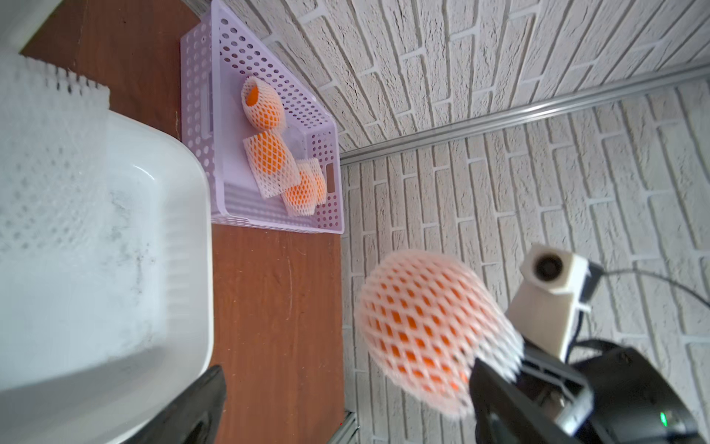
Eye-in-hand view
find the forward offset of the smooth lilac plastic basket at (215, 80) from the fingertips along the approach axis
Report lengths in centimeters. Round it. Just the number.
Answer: 27
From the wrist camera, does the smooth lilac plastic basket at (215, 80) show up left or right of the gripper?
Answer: left
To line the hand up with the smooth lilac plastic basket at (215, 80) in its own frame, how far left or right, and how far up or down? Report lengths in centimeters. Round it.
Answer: left 16 / up 10
